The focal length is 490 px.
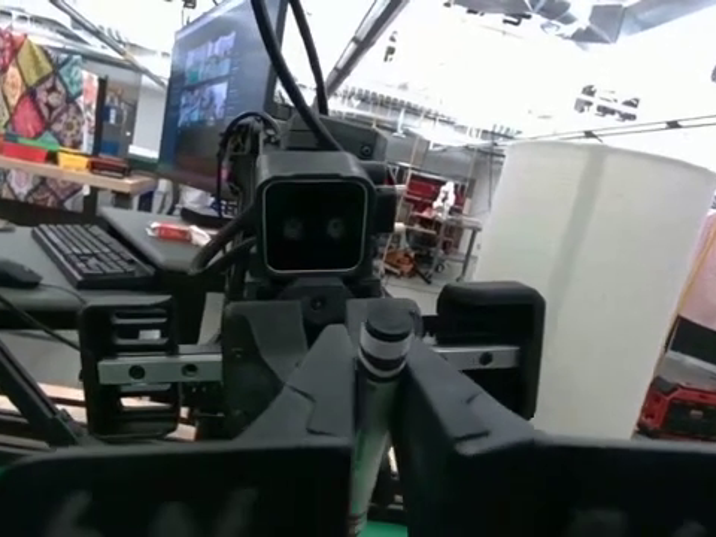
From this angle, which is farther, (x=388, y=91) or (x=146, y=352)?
(x=388, y=91)

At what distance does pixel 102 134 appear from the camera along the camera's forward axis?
3.36m

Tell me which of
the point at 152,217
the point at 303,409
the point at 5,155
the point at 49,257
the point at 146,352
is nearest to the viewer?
the point at 303,409

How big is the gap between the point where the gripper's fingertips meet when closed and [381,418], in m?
0.02

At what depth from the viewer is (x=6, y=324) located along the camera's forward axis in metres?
0.67

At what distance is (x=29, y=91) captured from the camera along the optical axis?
318.0 cm

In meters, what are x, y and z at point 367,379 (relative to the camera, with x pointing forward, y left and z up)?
(0.095, -0.002, -0.022)

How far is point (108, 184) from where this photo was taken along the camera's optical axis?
185.4cm

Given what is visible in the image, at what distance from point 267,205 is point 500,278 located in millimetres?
242

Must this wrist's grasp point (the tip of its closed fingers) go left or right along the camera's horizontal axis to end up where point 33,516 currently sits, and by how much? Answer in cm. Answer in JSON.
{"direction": "left", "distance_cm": 2.8}

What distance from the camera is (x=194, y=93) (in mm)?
1103

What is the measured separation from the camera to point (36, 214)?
2.32 meters

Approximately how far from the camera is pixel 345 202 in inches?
8.85

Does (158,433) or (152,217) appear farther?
(152,217)

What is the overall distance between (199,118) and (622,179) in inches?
37.60

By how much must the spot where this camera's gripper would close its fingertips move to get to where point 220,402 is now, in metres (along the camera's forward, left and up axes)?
(0.106, 0.066, -0.042)

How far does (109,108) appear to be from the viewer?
132.43 inches

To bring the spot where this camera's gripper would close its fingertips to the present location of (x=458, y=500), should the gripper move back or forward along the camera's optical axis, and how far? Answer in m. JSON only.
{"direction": "back", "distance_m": 0.039}

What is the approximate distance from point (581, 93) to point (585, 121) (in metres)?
0.27

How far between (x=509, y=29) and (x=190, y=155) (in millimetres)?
4419

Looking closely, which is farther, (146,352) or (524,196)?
(524,196)

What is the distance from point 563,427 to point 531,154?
0.681 feet

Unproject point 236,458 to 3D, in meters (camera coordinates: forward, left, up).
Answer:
(0.036, 0.009, -0.014)

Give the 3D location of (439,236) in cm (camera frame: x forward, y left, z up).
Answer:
(492.6, -80.4, 32.2)

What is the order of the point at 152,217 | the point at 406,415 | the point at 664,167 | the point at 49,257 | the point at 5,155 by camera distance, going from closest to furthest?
the point at 406,415 → the point at 664,167 → the point at 49,257 → the point at 152,217 → the point at 5,155

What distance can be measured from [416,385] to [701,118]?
4968 mm

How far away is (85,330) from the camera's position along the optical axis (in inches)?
7.79
